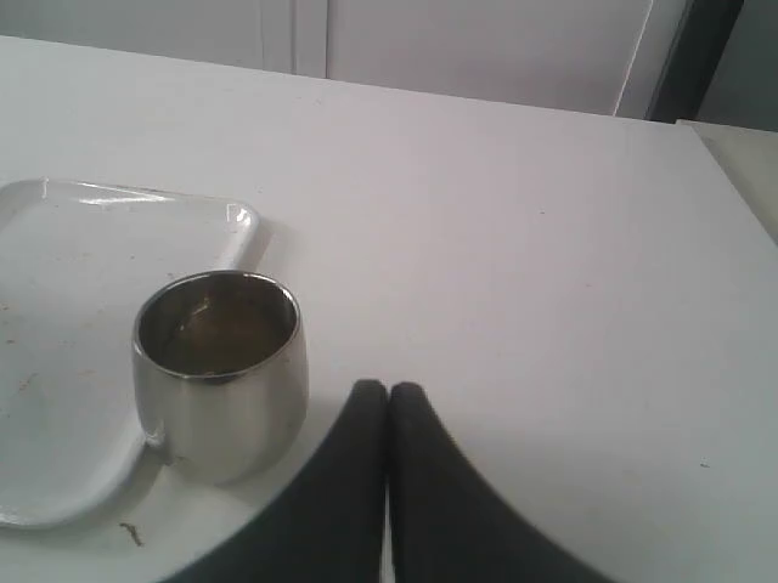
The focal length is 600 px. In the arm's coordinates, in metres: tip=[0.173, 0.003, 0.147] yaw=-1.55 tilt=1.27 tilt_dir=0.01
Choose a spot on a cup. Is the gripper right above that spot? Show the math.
Cup: at (223, 413)
Where the gripper would land: below the picture
Gap right in the picture ≈ -0.063 m
Gap up in the picture ≈ 0.086 m
Picture right, in the arm's axes = (cos(yaw), sin(yaw)) = (cos(-1.55), sin(-1.55)) = (0.021, -1.000)
Picture up, in the arm's axes = (-sin(yaw), cos(yaw)) = (1.000, 0.021)
Move = gap right × picture right + gap up × picture up = -0.063 × (0.021, -1.000) + 0.086 × (1.000, 0.021) = (0.085, 0.065) m
New position = tip + move = (0.173, 0.003) + (0.085, 0.065) = (0.258, 0.068) m
Length of the move = √(0.085² + 0.065²) = 0.107 m
Lined up (within 0.02 m)? 0.107 ≥ 0.02, so no
